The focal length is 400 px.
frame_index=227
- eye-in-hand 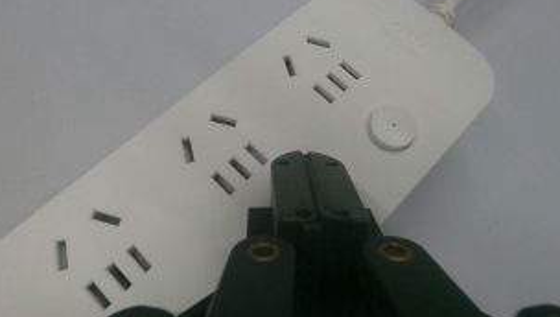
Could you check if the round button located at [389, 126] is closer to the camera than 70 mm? no
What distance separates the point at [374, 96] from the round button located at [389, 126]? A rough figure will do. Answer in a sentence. The Euclidean distance from the point at [374, 96] to the round button located at [389, 126] measures 11 mm.
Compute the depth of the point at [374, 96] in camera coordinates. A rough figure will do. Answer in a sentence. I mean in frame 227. The camera's distance to the point at [374, 96] comes out to 126 mm.
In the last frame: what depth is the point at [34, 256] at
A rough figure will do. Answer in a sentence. The camera is separated from the point at [34, 256] by 97 mm.
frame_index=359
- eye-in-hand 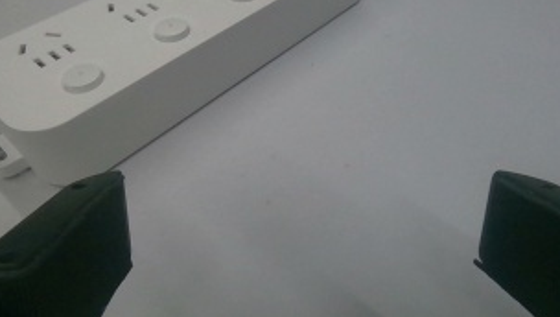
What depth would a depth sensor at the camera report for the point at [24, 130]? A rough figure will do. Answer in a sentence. The estimated depth of the point at [24, 130] from the camera is 129 mm.
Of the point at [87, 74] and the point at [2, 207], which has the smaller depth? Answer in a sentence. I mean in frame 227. The nearer to the camera, of the point at [87, 74] and the point at [2, 207], is the point at [2, 207].
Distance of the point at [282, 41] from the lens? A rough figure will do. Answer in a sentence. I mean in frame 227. The camera's distance to the point at [282, 41] comes out to 130 mm.
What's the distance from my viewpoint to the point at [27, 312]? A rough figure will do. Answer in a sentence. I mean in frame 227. The point at [27, 312] is at a depth of 92 mm.
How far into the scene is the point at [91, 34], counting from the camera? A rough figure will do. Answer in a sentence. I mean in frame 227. The distance from the camera to the point at [91, 34] is 160 mm.
